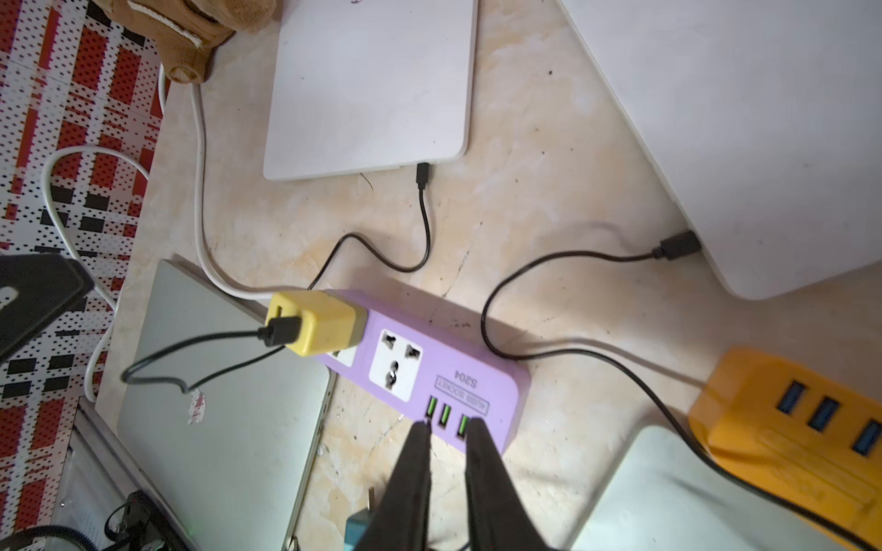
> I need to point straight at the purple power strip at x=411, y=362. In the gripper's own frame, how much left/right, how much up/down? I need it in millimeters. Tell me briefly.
Go 21mm left and 46mm down.
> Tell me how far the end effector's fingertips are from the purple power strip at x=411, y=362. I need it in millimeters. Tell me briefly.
About 101mm from the purple power strip at x=411, y=362.
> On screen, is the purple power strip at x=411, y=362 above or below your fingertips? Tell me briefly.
In the photo, the purple power strip at x=411, y=362 is above the fingertips.
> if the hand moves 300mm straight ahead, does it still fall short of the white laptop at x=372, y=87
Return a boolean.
false
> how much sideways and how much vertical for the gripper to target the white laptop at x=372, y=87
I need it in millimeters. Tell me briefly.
Adjust 60mm left and 101mm up.
